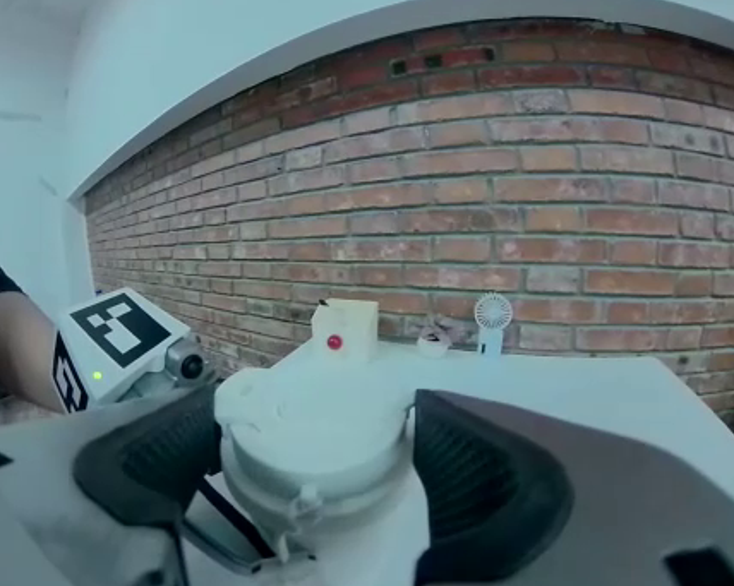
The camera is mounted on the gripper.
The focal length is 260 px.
(1) what is distance of the small white box @ [345, 322] to the camera
(Unit: centimeters)
Solution: 50.7 cm.
(2) Is the spot at pixel [153, 322] nearer than 30 cm to the camera or not? (yes/no)
Solution: Yes.
(3) Which is nearer to the camera, would you say: the spot at pixel [304, 129] or the spot at pixel [527, 108]?
Solution: The spot at pixel [527, 108].
(4) which one closer to camera, the spot at pixel [542, 328] or the spot at pixel [501, 134]?
Solution: The spot at pixel [501, 134].
